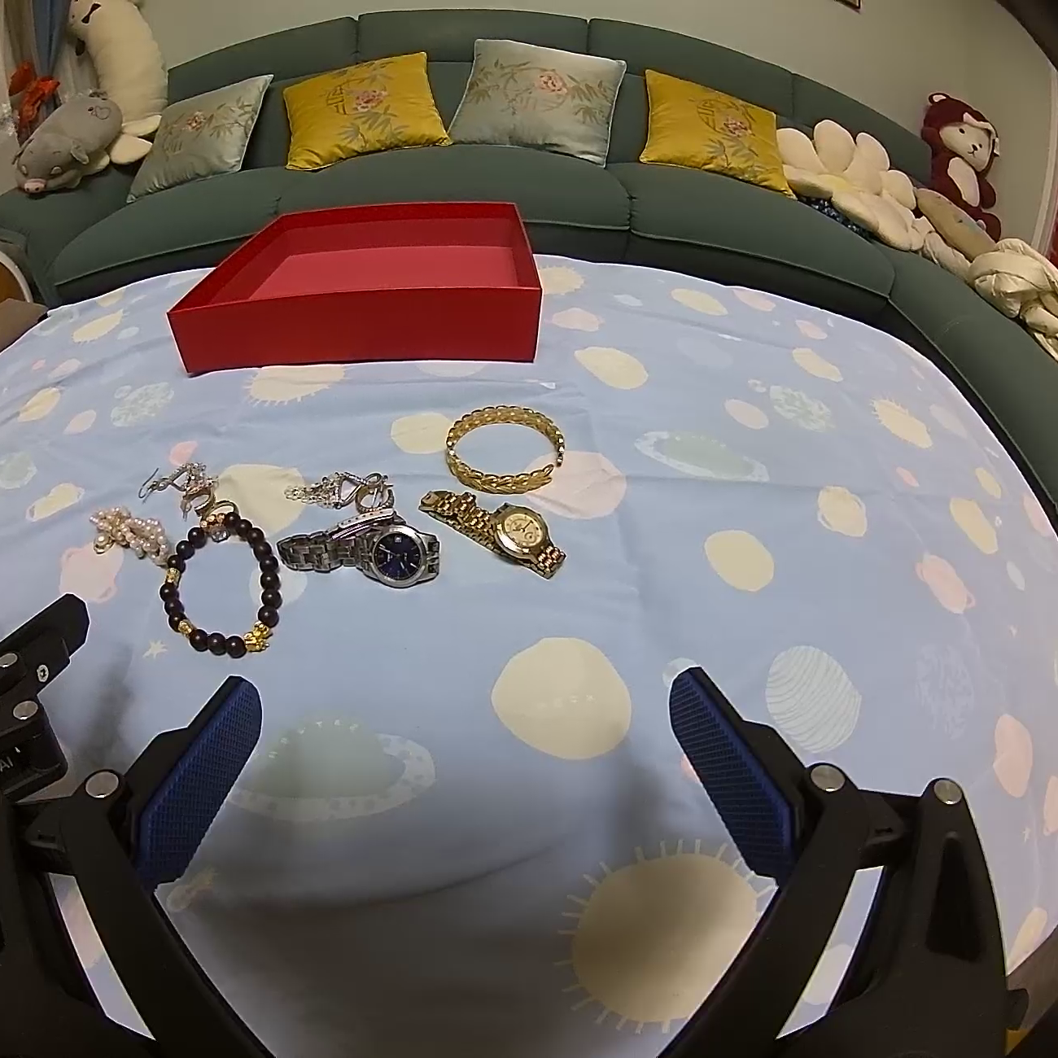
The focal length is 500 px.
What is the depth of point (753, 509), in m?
0.21
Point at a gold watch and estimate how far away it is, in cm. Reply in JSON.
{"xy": [517, 534], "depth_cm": 20.1}
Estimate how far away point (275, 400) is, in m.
0.28
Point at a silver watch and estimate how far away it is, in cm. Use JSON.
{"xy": [377, 541], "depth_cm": 18.9}
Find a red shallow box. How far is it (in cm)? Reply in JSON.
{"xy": [318, 259], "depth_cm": 43.6}
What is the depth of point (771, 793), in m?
0.06
